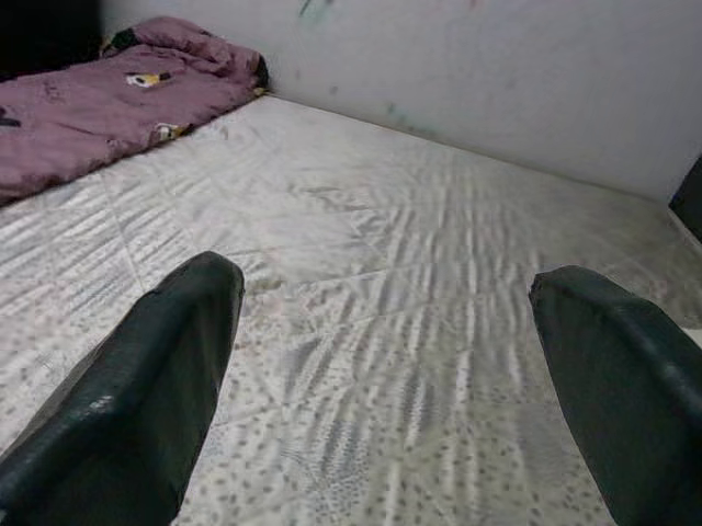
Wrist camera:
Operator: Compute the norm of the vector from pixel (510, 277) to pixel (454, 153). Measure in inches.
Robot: 23.9 in
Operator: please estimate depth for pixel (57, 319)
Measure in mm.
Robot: 542 mm
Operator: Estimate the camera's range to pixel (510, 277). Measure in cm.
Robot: 82.2 cm
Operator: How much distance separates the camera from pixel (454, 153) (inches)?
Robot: 52.0 in
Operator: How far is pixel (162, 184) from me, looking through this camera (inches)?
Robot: 33.6 in
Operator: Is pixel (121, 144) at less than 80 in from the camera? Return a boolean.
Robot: true
